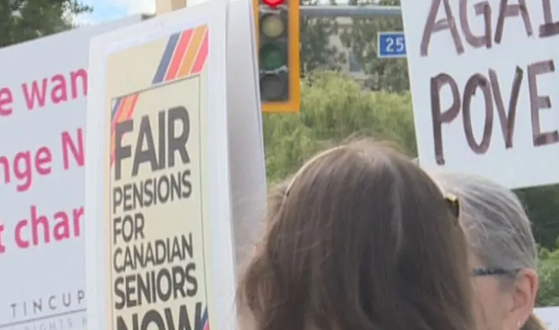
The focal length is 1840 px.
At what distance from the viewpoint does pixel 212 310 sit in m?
3.94

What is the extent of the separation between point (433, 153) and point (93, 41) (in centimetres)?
89

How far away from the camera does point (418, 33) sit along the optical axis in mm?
4636

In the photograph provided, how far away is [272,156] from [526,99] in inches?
1837

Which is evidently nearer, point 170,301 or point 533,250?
point 533,250

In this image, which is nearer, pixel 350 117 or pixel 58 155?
pixel 58 155

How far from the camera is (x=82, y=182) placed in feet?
19.0

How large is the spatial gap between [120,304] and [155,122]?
1.36 feet

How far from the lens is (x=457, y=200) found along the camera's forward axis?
234 centimetres

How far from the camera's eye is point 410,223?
2.19 m

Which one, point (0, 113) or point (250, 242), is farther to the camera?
point (0, 113)

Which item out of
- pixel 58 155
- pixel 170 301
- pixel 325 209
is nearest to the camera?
pixel 325 209

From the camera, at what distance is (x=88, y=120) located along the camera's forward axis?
14.3 ft

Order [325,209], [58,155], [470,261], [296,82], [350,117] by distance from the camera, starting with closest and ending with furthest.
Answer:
[325,209] → [470,261] → [58,155] → [296,82] → [350,117]

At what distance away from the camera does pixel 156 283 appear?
4041mm

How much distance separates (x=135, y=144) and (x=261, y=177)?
1.16 ft

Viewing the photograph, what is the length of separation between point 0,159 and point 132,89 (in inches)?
73.2

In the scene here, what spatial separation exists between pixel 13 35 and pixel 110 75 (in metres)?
19.7

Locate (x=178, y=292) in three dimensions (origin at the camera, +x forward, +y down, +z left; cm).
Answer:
(399, 27, 22)

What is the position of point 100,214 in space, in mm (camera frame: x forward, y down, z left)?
(4245, 113, 410)

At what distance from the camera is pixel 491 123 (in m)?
4.56

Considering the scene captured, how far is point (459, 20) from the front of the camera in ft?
15.1

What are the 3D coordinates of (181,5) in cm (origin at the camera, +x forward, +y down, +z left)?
(469, -41, 25)
